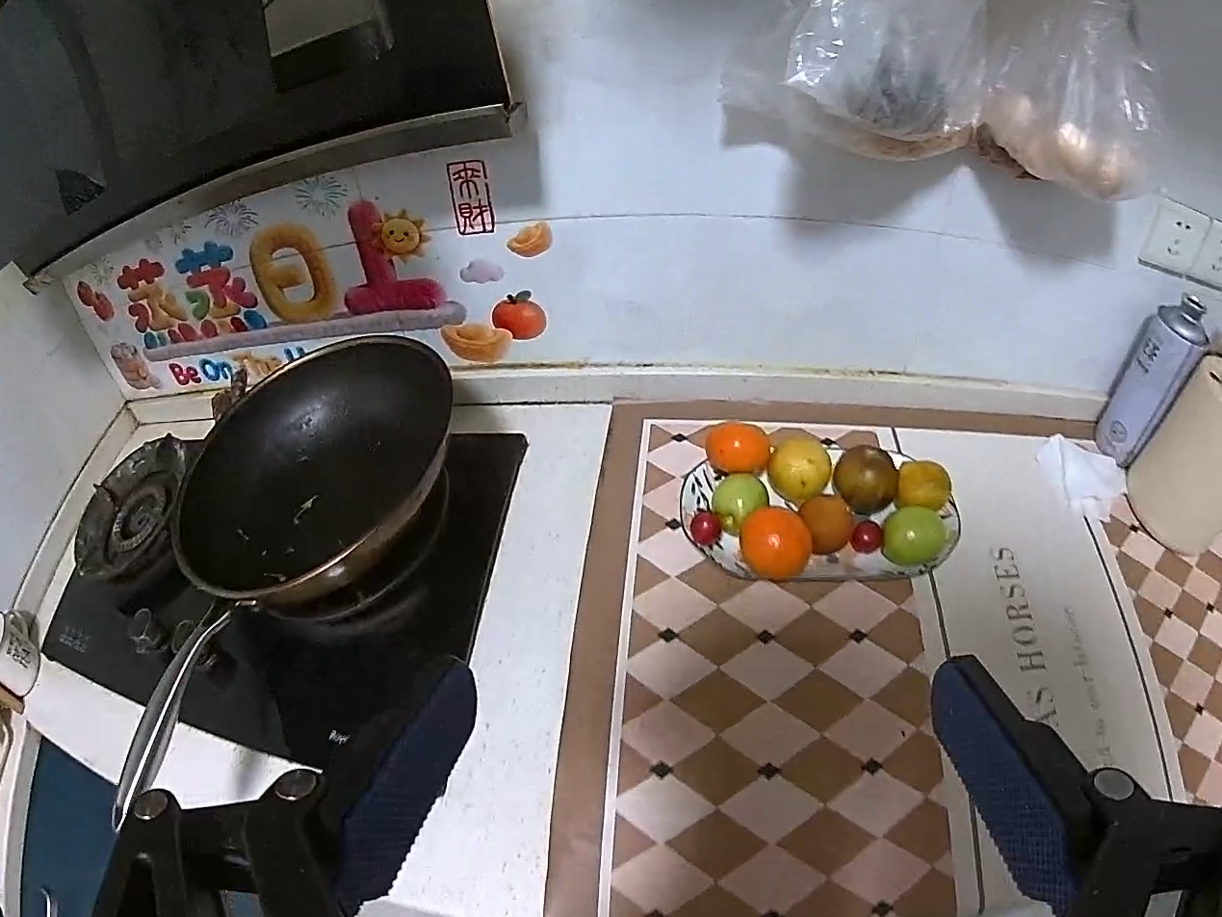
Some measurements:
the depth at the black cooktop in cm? 42.6 cm.
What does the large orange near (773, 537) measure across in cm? Roughly 5.8 cm.
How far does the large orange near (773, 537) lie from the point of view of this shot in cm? It's roughly 47.1 cm from the lens.
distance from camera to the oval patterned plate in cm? Depth: 52.6 cm.
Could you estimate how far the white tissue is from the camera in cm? It's roughly 59.7 cm from the lens.
